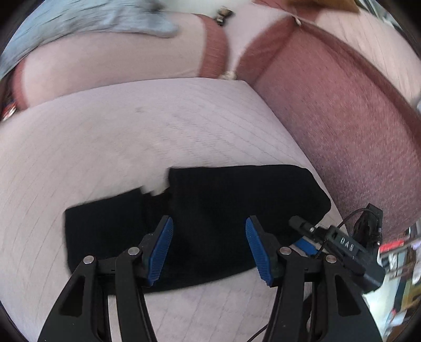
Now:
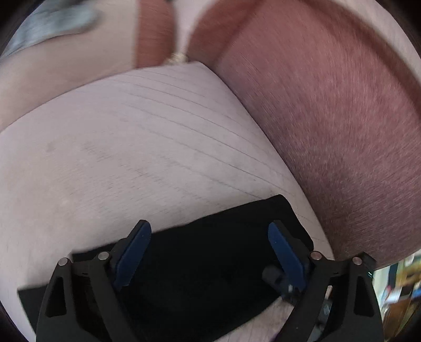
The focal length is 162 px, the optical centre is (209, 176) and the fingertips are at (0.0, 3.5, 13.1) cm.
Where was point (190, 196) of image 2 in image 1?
[250, 157]
